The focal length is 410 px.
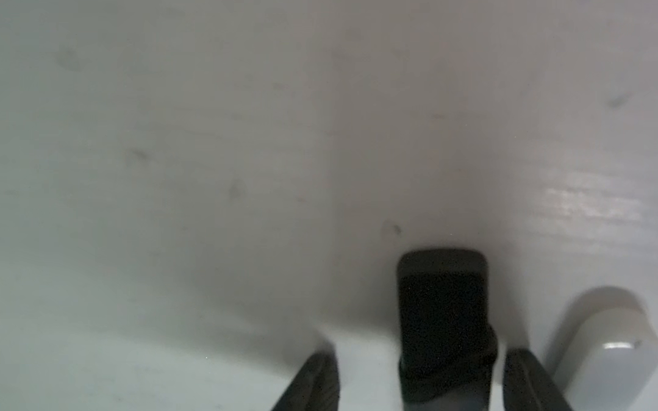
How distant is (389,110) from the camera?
0.07 metres

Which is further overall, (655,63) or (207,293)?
(207,293)

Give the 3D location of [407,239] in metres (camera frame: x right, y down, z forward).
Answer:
(0.016, 0.006, 0.080)

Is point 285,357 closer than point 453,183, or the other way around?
point 453,183

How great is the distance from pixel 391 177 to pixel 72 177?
0.190ft

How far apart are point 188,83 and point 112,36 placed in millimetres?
12

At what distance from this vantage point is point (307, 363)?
9.7 centimetres

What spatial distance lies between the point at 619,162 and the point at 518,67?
25mm

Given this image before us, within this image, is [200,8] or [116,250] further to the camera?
[116,250]

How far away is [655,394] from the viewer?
0.09 m

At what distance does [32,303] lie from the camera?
4.29 inches

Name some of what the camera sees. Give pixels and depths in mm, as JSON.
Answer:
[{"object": "white table", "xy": [161, 96], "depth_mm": 74}, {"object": "black usb flash drive", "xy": [442, 323], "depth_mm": 82}, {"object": "white drive", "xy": [604, 349], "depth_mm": 78}]

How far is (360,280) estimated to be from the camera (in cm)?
8.8

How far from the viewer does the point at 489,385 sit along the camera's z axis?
3.46 inches

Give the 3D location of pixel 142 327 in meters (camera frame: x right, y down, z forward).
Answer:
(-0.039, 0.024, 0.107)

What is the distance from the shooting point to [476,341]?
0.08 meters

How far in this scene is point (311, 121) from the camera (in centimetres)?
7.1

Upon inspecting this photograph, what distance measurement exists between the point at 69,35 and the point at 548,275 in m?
0.09
